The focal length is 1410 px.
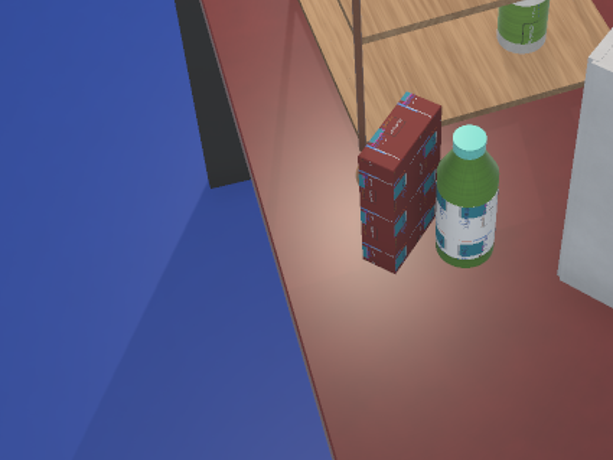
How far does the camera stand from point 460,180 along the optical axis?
1288mm

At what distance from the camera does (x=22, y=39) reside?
272.1 centimetres

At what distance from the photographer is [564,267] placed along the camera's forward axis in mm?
1353

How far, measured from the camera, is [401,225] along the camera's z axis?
52.75 inches

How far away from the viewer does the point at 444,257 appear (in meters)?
1.388

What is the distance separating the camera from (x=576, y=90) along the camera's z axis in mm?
1512

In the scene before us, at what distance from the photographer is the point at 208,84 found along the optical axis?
2261mm

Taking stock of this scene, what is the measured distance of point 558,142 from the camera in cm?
147.3

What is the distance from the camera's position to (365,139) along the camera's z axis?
146.7 centimetres

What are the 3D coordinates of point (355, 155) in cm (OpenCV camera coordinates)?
(5.1, -7.9, 147.9)
